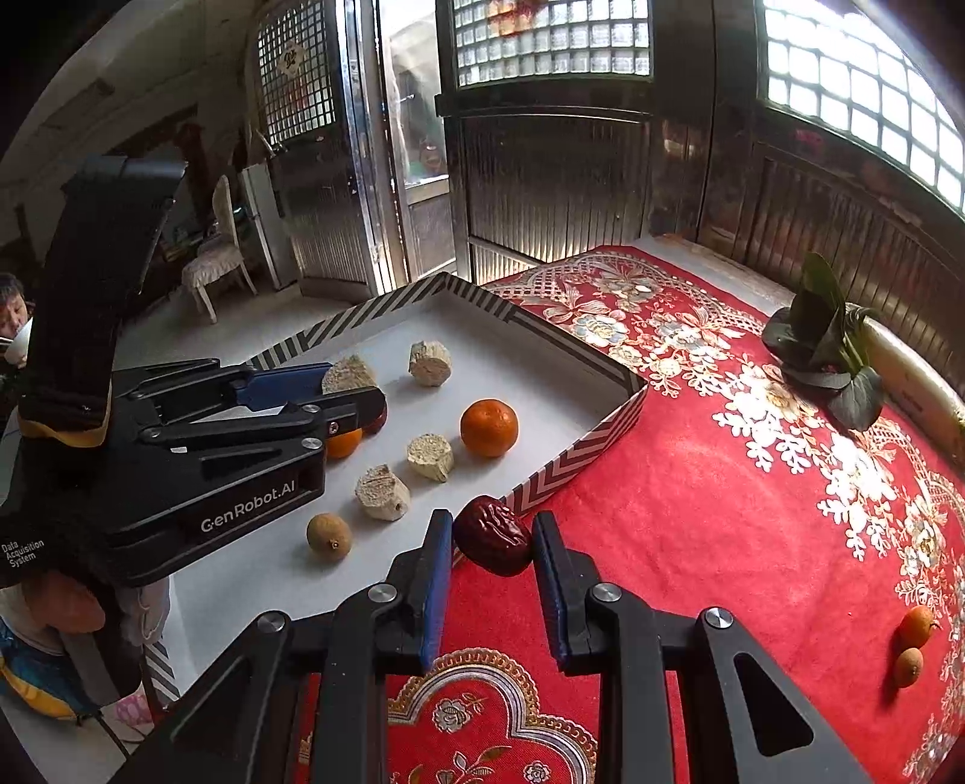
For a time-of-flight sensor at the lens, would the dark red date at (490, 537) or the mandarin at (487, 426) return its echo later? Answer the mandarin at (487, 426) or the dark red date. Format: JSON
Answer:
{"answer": "the mandarin"}
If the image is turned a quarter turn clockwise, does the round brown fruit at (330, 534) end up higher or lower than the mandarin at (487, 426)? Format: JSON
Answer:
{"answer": "higher"}
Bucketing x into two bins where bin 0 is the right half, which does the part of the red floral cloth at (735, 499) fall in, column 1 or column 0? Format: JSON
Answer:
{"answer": "column 0"}
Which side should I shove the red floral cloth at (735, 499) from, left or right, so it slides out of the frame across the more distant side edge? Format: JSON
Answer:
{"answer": "right"}
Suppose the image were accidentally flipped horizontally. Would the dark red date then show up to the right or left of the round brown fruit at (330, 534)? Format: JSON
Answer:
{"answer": "left"}
